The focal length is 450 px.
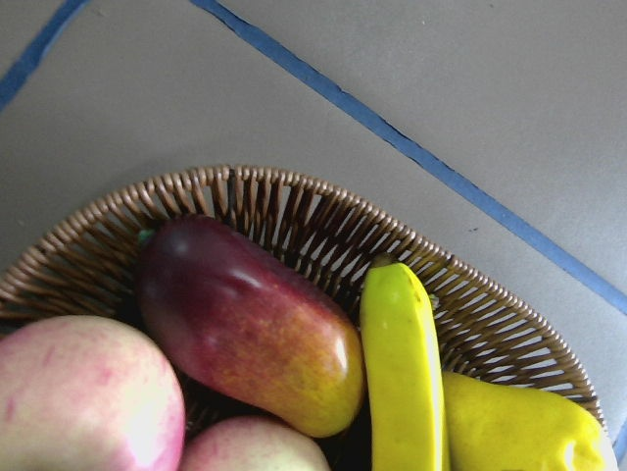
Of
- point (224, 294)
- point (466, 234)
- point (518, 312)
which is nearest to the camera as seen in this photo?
point (224, 294)

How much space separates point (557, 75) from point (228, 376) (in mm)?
258

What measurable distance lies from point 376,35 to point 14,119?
0.19m

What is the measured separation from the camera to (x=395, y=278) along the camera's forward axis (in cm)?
19.4

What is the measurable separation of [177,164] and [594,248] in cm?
25.1

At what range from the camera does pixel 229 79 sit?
0.24 meters

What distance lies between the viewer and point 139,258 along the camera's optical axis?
0.19 meters

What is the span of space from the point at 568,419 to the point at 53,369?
202 millimetres

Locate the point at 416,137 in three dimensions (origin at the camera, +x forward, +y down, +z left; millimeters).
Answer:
(258, -55, -58)

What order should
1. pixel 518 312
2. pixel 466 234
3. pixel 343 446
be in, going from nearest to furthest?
pixel 343 446, pixel 518 312, pixel 466 234

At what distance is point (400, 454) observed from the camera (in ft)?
0.58

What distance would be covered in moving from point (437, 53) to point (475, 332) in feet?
0.52

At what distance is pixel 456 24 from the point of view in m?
0.26

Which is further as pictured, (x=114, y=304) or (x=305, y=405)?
(x=114, y=304)

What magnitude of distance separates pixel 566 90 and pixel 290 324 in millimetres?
228

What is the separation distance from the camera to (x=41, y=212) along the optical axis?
0.717ft

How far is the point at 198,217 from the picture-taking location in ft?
0.63

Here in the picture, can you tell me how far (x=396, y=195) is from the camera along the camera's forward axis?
10.03 inches

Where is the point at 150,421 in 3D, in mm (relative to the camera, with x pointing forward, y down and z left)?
(150, 62, 55)

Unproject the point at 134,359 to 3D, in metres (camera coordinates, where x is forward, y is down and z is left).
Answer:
(0.151, 0.042, 0.060)

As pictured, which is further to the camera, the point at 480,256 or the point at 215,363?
the point at 480,256

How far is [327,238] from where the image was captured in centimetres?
22.0
